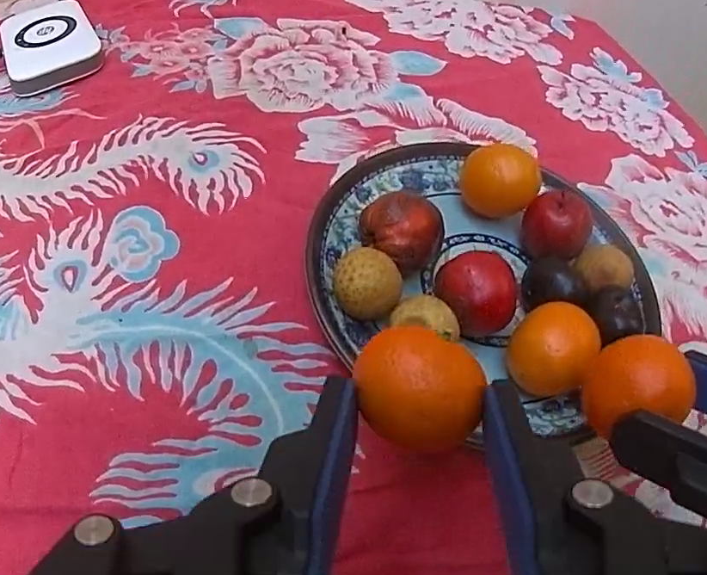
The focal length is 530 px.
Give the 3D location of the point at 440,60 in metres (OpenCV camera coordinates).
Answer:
(0.056, -0.151, 0.325)

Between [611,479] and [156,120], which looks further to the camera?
[156,120]

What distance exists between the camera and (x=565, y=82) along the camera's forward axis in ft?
1.122

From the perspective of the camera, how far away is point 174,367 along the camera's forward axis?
0.173 meters

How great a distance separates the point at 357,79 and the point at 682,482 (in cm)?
26.3

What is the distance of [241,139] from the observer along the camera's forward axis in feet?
0.801

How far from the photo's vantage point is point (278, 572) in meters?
0.070

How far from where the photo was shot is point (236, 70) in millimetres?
279

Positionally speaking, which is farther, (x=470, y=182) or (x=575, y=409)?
(x=470, y=182)

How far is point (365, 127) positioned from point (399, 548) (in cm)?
20.2

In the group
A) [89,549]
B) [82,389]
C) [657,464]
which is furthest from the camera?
[82,389]

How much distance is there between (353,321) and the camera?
185 mm

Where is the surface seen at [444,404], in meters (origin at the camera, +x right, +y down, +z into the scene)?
(0.020, 0.027, 0.117)

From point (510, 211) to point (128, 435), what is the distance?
0.174 meters

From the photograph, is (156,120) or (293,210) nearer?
(293,210)

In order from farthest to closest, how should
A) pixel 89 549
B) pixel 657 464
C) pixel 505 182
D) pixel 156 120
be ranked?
pixel 156 120 > pixel 505 182 > pixel 657 464 > pixel 89 549

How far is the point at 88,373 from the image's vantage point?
0.165 metres

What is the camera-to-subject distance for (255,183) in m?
0.230

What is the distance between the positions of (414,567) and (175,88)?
25.3cm

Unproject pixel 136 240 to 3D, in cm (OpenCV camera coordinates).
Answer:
(-8.9, -1.8, 20.2)

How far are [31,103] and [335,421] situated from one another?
256mm

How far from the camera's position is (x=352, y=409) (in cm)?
11.4

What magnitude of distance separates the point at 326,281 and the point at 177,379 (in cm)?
6.3
